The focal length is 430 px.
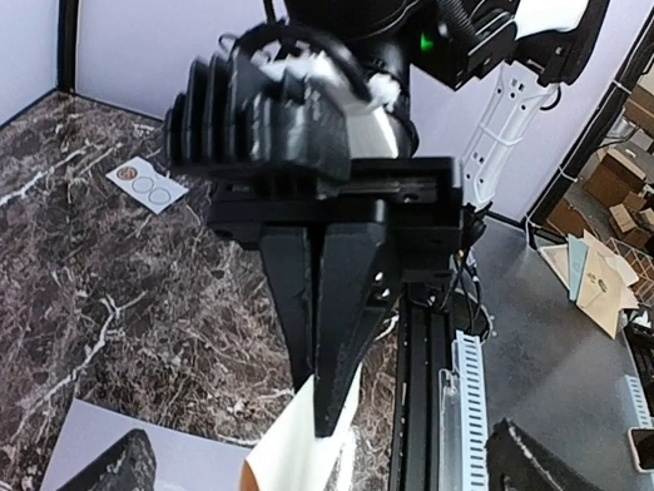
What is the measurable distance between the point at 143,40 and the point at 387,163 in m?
0.739

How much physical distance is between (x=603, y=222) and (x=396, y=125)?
11.794 ft

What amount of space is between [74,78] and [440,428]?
922 mm

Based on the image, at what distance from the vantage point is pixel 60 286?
428 mm

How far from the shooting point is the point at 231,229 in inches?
6.54

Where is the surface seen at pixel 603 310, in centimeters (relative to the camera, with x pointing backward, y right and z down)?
(-71.1, 53.5, 13.0)

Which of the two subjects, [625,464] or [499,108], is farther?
[625,464]

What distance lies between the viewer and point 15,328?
37.1cm

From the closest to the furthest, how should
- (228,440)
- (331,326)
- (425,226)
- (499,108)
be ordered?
(331,326) < (425,226) < (228,440) < (499,108)

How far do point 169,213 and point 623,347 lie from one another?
820mm

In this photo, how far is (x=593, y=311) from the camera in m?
0.698

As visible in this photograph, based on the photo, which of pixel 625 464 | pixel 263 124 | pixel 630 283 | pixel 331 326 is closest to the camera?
pixel 263 124

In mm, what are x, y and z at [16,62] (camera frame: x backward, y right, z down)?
(-572, -547, -319)

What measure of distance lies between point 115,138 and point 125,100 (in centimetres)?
19.1

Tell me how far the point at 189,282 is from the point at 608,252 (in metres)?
0.950

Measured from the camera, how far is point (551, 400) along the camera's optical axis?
53.2 cm

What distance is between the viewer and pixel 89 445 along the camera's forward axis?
325 mm

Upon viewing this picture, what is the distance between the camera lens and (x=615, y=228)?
117.18 inches

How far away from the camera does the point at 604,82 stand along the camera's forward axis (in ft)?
2.011

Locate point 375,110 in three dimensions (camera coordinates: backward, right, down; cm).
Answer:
(-17.4, 2.1, -5.6)

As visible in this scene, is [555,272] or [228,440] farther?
[555,272]

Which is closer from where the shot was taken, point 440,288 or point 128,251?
point 128,251

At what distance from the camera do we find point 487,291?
2.161ft
